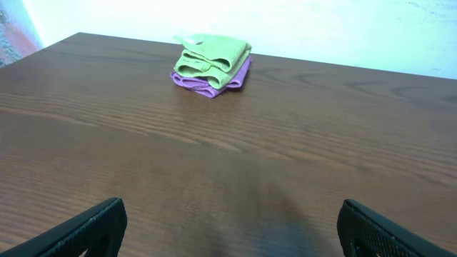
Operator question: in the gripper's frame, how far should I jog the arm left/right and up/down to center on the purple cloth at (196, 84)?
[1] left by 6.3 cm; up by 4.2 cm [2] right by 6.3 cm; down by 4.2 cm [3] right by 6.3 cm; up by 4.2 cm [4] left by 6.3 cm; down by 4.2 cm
4
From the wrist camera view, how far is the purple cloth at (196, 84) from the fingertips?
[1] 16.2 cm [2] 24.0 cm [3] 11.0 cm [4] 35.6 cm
4
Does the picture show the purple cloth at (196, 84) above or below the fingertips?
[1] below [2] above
2
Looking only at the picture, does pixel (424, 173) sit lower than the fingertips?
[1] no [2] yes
1
